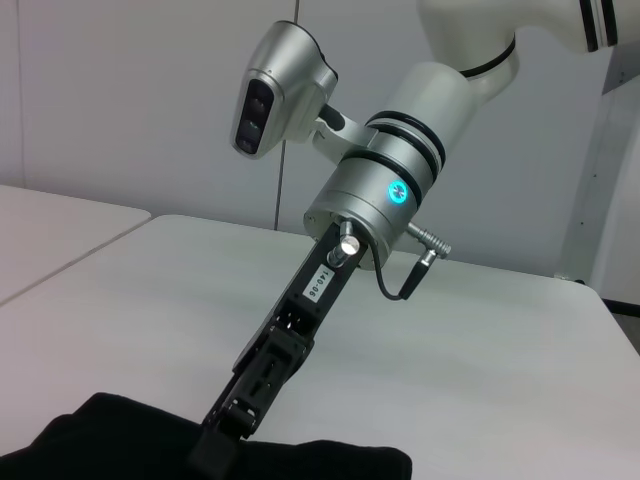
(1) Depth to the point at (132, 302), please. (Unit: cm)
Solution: 57.8cm or so.
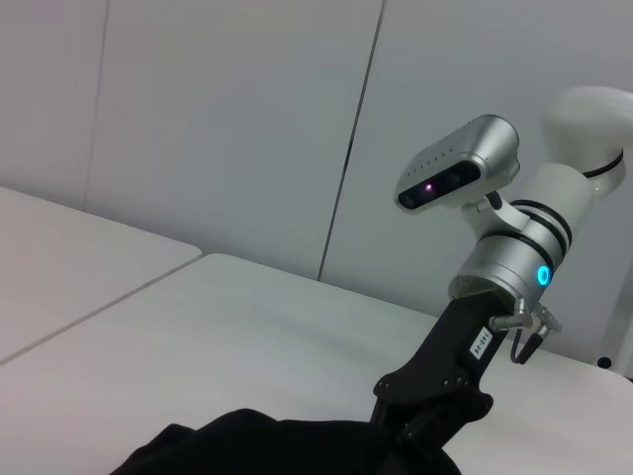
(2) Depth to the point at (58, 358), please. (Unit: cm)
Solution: 51.3cm or so.
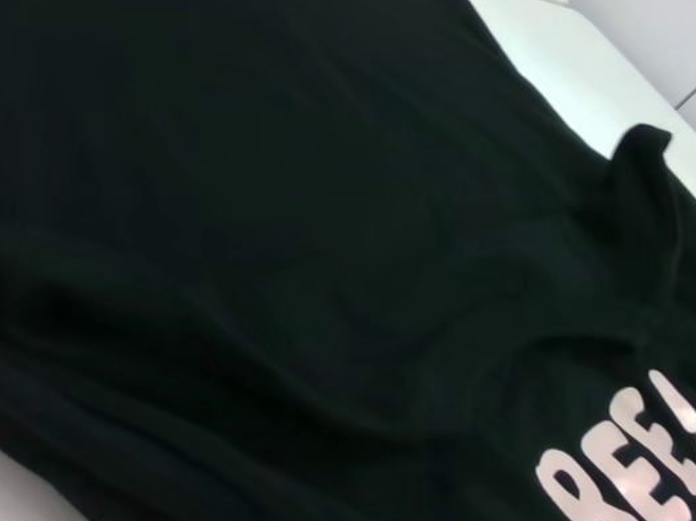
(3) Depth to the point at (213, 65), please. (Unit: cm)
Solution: 37.0cm or so.
